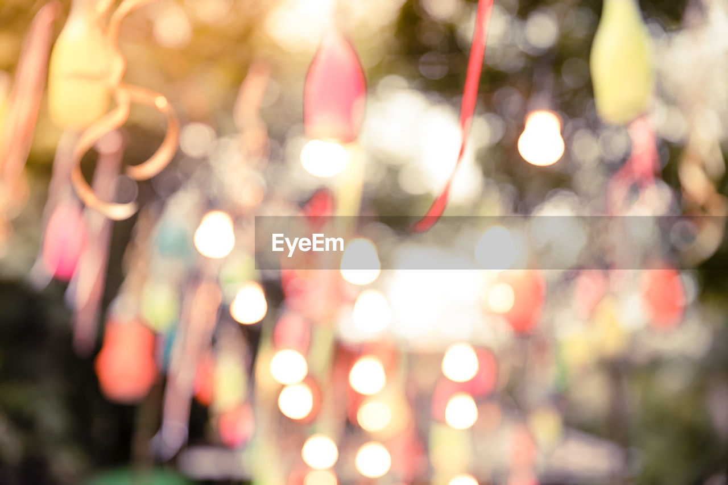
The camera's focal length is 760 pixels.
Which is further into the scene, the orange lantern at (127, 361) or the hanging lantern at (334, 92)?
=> The orange lantern is more distant.
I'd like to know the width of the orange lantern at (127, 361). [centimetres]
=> Roughly 16.5 centimetres.
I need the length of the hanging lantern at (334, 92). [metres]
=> Approximately 0.168 metres.
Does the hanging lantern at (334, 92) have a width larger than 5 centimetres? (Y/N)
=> Y
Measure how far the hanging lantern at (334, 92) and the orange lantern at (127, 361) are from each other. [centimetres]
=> Just about 123.1 centimetres.
